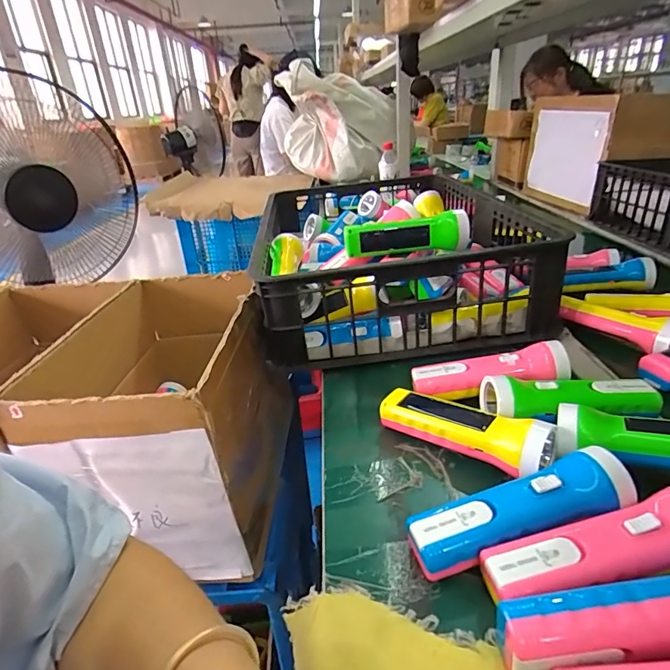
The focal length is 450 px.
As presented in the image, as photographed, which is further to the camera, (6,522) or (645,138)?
(645,138)

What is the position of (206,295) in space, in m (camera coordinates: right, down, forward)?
(-0.212, -0.066, 0.745)

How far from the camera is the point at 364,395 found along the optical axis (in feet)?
1.779

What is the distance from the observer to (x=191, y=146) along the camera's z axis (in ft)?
6.781

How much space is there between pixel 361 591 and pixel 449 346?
348mm

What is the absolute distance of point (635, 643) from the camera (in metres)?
0.242

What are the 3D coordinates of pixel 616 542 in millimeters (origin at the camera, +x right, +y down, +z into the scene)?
(182, 134, 291)

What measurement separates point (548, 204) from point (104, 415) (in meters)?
1.241

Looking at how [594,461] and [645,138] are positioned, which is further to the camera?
[645,138]

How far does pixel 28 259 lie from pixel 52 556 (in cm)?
98.4

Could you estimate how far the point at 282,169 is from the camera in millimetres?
2354

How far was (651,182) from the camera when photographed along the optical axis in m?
0.849

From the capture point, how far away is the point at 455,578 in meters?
0.323

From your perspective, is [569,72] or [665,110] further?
[569,72]

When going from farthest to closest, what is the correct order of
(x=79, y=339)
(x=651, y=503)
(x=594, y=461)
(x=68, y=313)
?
(x=68, y=313)
(x=79, y=339)
(x=594, y=461)
(x=651, y=503)

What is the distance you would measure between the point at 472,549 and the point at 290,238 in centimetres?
54.0

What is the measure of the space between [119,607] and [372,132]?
1709 millimetres

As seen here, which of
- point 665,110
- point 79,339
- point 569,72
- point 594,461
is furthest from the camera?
point 569,72

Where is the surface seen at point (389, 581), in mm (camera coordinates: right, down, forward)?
(39, 178, 326)

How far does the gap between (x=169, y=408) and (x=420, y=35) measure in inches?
50.59

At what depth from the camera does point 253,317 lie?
641 mm

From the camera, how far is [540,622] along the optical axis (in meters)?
0.251

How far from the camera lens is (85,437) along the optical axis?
43.1 centimetres
